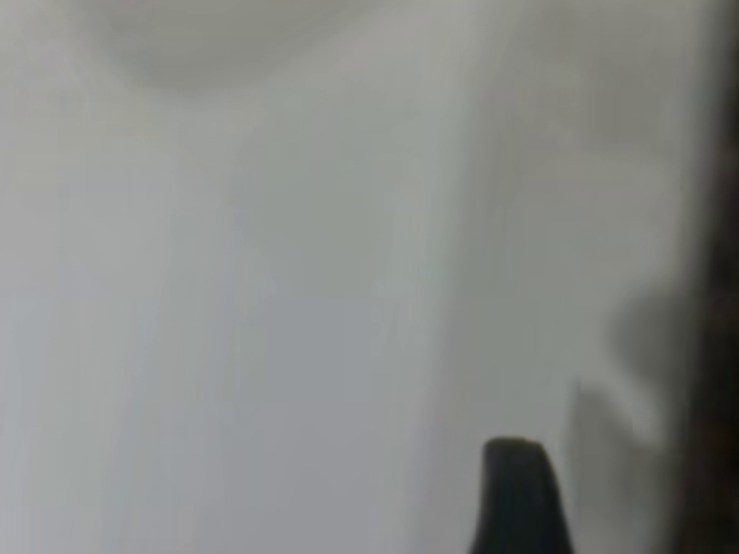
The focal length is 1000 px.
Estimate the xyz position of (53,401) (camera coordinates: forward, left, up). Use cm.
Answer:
(31.4, 9.8, -3.9)

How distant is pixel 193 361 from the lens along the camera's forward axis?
280 mm

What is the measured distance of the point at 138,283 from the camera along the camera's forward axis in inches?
11.57

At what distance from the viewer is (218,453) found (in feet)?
0.896

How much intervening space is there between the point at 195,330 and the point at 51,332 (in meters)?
0.059

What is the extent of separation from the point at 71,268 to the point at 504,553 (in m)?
0.238

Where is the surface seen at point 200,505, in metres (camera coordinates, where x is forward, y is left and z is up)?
(0.275, 0.046, -0.063)

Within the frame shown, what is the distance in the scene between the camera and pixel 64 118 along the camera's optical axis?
12.40 inches

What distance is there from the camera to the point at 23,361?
322 mm

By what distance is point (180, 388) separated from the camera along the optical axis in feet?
0.924

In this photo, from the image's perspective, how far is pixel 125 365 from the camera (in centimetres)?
29.5

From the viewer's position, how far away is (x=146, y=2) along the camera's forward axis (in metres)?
0.302

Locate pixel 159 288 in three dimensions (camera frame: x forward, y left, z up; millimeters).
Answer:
(289, 60, -3)

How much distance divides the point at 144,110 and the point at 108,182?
0.97 inches

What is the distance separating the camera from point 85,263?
0.306 m

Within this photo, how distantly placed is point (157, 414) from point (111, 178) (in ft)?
0.238

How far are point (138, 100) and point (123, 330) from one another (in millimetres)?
68
